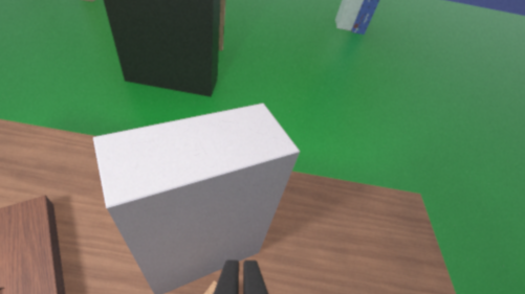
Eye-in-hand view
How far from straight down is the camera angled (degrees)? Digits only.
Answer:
45
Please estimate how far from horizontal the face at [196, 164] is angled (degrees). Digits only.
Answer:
0
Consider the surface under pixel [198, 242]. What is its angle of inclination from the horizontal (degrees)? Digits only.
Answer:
90
